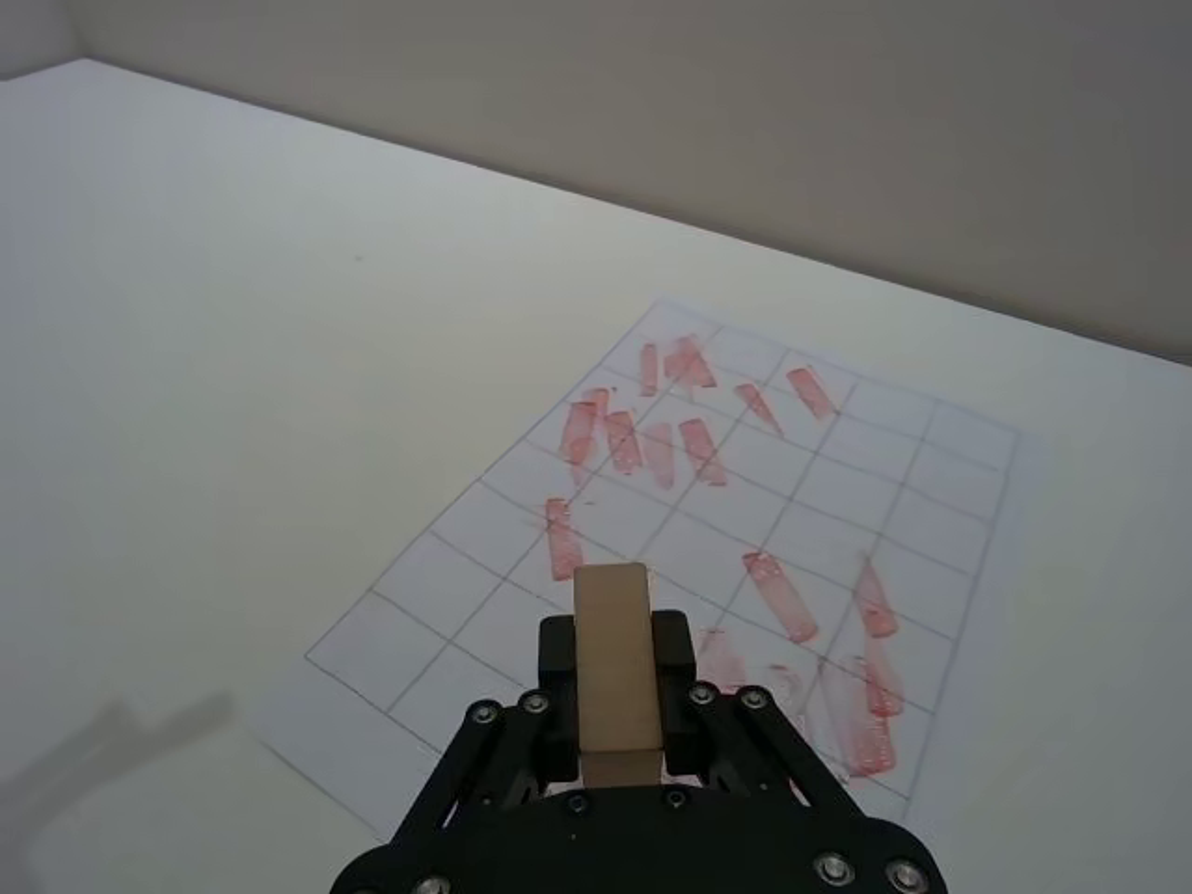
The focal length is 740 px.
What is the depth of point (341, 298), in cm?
40.7
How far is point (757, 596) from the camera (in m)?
0.28
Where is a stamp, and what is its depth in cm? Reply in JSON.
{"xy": [613, 643], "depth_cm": 16.0}
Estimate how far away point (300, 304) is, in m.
0.40
